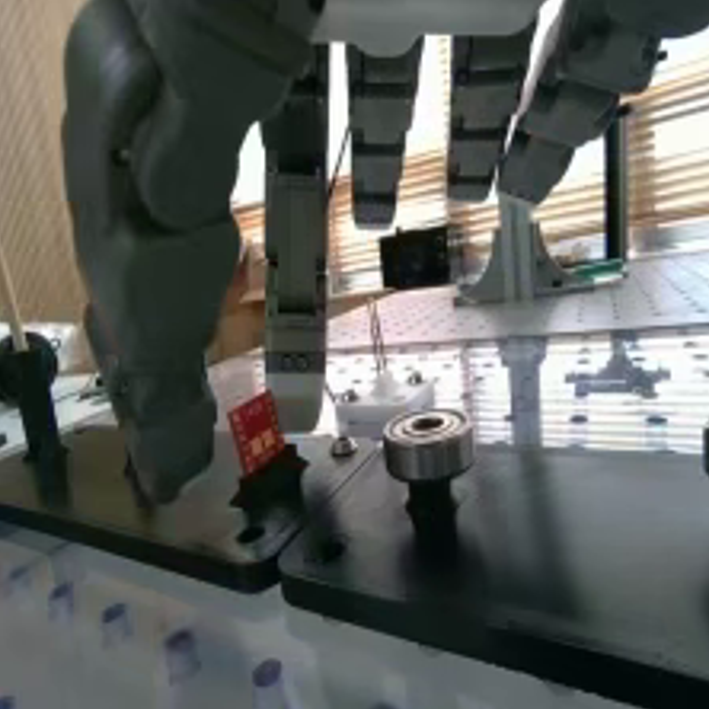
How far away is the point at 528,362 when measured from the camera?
0.25 meters

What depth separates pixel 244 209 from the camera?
11.773 feet

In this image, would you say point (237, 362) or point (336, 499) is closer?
point (336, 499)

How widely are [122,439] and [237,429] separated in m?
0.11

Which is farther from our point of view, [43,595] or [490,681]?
[43,595]

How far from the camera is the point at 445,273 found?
2.46 m

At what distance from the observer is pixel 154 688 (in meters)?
0.09

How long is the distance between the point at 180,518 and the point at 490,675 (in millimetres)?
97

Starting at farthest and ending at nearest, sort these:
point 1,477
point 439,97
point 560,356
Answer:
point 439,97
point 560,356
point 1,477

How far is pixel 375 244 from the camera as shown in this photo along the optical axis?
2.85 m

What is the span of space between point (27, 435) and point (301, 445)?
0.15 meters

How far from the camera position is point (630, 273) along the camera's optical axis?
503mm

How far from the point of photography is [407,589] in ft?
0.30

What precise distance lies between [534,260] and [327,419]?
34.0cm

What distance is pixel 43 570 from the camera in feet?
0.45

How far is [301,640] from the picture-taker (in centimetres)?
9.4

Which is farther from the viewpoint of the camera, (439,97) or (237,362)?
(439,97)

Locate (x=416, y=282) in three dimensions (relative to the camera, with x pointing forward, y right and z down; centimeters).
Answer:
(256.9, 36.5, -31.7)

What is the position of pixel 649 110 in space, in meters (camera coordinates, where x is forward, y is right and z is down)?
(1.962, 1.346, -0.839)

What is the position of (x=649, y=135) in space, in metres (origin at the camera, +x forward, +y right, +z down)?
(1.975, 1.355, -0.757)

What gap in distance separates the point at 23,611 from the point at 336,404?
12.9 cm

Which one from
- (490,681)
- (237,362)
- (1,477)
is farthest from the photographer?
(237,362)

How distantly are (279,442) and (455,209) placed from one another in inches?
100.37
